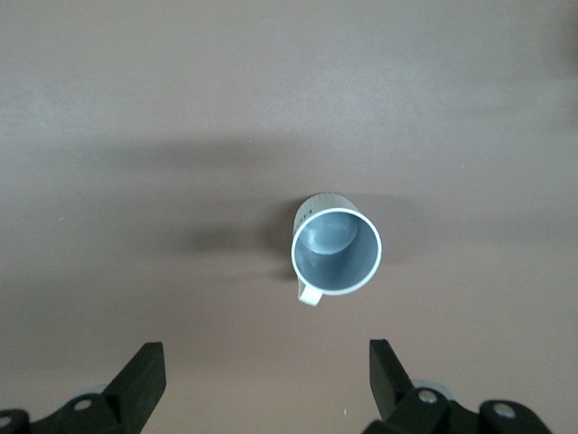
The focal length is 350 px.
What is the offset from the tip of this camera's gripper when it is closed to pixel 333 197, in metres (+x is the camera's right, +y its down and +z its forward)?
(0.055, -0.081, 0.202)

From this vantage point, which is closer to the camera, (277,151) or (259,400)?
(277,151)

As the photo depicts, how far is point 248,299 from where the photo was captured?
1.406 feet

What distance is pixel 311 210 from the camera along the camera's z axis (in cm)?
33.9

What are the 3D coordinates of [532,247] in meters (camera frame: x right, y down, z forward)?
(0.282, 0.034, 0.405)

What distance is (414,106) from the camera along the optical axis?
0.363 metres

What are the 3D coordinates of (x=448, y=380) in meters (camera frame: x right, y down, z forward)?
(0.208, 0.214, 0.458)

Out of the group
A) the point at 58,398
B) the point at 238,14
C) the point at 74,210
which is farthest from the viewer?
the point at 58,398

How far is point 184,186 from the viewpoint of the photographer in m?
0.390

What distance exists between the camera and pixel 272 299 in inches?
16.86

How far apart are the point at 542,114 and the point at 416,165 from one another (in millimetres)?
138

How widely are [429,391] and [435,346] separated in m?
0.385

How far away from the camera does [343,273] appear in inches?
13.99

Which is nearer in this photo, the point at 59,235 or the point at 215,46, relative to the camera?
the point at 215,46

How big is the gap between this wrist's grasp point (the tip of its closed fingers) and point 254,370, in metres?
0.327

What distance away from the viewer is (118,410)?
0.112 meters

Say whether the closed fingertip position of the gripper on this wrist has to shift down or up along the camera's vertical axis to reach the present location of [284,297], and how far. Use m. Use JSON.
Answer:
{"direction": "down", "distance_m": 0.036}

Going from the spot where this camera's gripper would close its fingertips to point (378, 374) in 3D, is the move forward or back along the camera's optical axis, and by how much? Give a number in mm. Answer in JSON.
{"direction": "back", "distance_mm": 31}

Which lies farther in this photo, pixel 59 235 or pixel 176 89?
pixel 59 235

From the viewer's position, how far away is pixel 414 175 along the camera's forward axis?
0.384 m

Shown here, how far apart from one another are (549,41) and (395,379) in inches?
15.47

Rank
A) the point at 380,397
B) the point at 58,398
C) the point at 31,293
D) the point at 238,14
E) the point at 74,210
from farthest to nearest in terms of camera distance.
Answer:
the point at 58,398 > the point at 31,293 > the point at 74,210 > the point at 238,14 > the point at 380,397

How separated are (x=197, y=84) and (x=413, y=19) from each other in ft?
0.739

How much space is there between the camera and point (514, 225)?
15.66 inches

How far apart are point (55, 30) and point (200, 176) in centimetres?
20.1

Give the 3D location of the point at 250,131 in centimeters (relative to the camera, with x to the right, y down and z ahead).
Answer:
(-4.3, -9.3, 37.3)

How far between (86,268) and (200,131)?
0.220 metres
